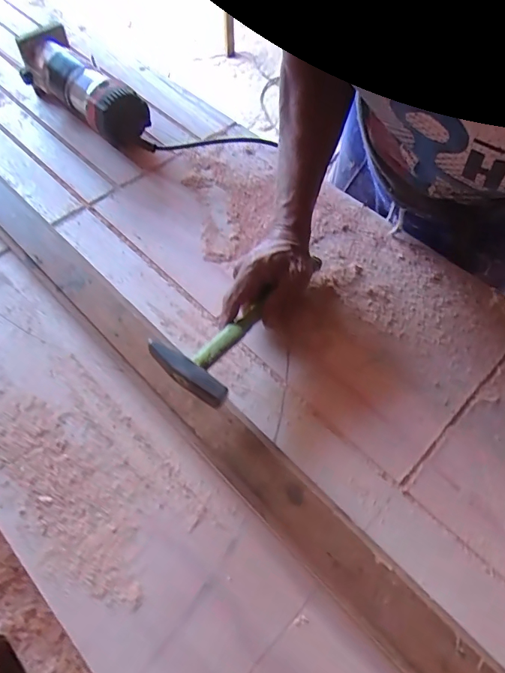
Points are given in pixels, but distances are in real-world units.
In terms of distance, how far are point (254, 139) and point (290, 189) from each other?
256 mm

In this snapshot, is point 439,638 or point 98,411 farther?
point 98,411

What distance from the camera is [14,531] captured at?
393 mm

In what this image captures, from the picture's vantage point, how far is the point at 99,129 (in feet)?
2.08

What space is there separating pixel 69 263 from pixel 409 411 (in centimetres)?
42.5

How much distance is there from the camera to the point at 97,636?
1.161 feet

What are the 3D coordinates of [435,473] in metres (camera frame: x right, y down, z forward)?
(0.177, 0.132, 0.430)

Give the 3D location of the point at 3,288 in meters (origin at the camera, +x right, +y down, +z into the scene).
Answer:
(-0.298, -0.058, 0.532)

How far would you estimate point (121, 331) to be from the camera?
48.9 centimetres

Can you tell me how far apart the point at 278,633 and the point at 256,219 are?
0.47 metres

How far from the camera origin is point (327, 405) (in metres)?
0.47

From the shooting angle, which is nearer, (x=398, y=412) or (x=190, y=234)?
(x=398, y=412)

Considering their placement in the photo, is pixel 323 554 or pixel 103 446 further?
pixel 103 446

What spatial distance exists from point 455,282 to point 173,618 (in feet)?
1.56

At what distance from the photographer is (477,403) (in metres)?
0.47

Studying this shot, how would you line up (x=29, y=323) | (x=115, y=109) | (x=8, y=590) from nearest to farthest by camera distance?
(x=8, y=590) → (x=29, y=323) → (x=115, y=109)

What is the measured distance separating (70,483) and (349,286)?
0.37 metres

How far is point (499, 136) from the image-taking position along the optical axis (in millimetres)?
272

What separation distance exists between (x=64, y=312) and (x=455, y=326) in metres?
0.46

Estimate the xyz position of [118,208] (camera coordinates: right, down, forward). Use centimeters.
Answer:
(-18.4, -17.5, 60.8)

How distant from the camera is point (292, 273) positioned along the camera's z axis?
469 mm

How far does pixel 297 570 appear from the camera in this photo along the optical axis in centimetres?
38.2

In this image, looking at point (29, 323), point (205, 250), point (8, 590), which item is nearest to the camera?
point (8, 590)
